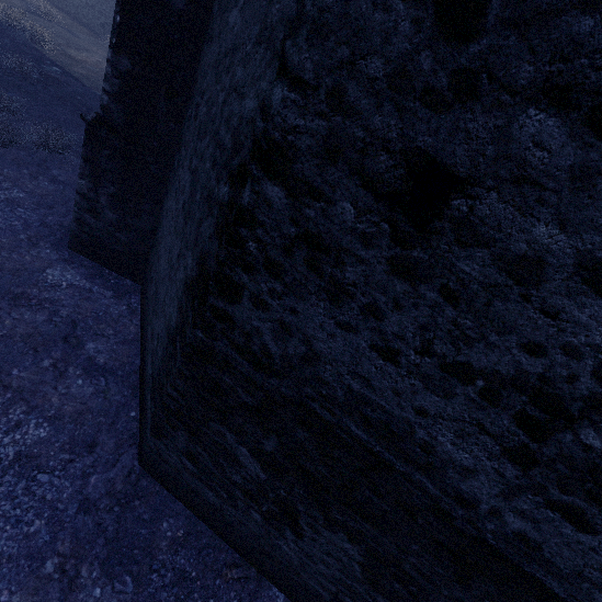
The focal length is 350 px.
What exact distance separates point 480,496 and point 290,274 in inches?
67.9

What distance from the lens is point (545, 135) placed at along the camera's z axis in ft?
4.47

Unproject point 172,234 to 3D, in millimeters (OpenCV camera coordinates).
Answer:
(-1453, -762, 3964)

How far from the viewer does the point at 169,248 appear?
13.2 feet

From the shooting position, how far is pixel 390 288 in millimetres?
1875

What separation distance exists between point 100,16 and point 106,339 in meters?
20.4

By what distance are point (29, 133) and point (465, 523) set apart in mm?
9789

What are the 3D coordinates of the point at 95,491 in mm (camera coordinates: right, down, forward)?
(-2048, 1902, 3557)

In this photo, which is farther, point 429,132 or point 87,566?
point 87,566

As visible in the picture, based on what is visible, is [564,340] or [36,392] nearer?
[564,340]

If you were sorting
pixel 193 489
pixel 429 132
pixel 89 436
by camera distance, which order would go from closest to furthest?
1. pixel 429 132
2. pixel 193 489
3. pixel 89 436

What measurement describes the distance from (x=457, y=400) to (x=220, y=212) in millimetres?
1908

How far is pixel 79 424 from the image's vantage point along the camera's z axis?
3934 millimetres

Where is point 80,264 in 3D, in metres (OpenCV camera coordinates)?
(-3.55, -0.59, 5.65)

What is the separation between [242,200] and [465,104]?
4.06 ft

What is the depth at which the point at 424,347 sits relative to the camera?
1909 mm

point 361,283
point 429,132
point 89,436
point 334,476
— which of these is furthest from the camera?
point 89,436

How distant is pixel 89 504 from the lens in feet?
11.3

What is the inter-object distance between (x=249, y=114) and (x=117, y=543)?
3889 millimetres

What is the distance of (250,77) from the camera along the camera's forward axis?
7.42 feet

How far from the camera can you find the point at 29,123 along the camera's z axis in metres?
8.15

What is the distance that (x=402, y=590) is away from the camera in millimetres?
2757

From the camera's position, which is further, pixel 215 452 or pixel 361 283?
pixel 215 452
